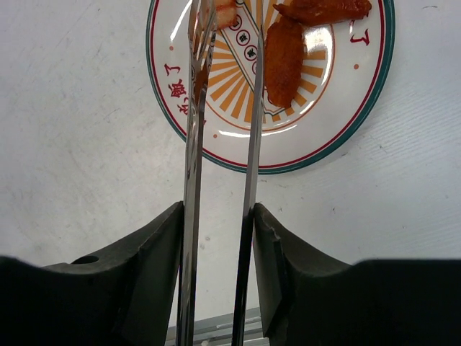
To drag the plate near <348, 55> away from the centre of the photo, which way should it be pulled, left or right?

Right

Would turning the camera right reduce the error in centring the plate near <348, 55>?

Yes

